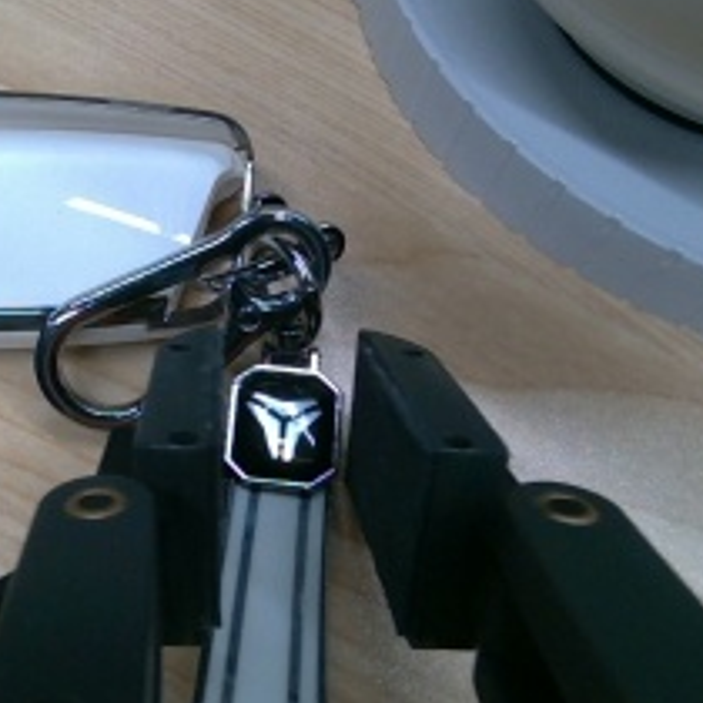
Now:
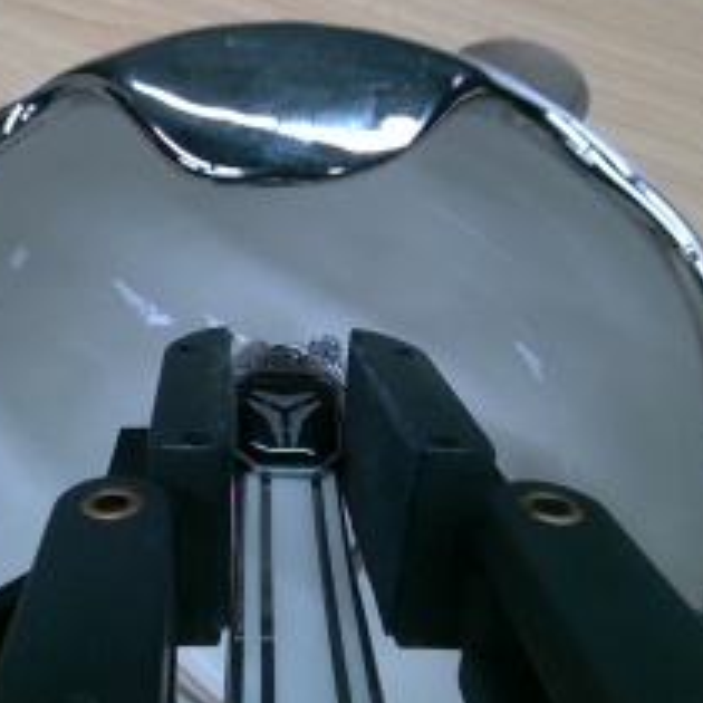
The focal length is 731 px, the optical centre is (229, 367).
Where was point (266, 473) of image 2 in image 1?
moved
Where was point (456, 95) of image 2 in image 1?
moved
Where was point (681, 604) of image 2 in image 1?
on the gripper
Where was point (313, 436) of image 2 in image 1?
moved
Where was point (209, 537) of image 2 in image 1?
on the gripper
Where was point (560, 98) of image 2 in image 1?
out of view
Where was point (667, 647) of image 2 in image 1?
on the gripper
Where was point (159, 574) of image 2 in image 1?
on the gripper
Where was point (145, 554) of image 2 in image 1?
on the gripper
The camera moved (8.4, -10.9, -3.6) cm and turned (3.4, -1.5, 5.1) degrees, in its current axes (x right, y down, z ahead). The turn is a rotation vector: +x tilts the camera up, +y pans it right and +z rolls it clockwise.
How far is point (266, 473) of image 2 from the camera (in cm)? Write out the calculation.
Same point in image 1: it moved, so can't triangulate
Depth ≈ 10.3 cm
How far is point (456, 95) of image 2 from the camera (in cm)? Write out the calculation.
Same point in image 1: it moved, so can't triangulate
Depth ≈ 9.0 cm
